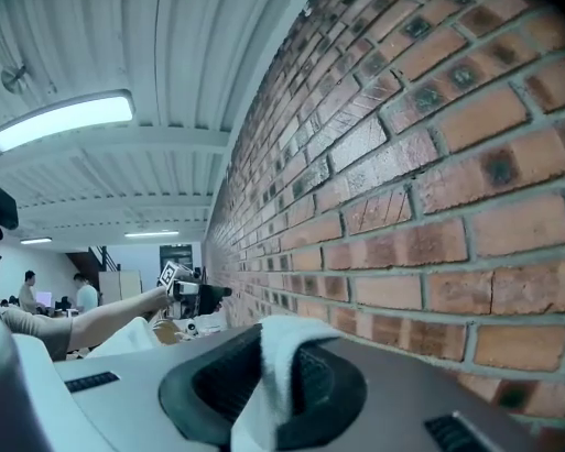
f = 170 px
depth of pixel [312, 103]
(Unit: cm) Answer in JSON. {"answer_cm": 36.2}
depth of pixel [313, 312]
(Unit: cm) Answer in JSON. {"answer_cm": 35.8}
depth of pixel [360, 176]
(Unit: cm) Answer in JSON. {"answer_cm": 26.5}
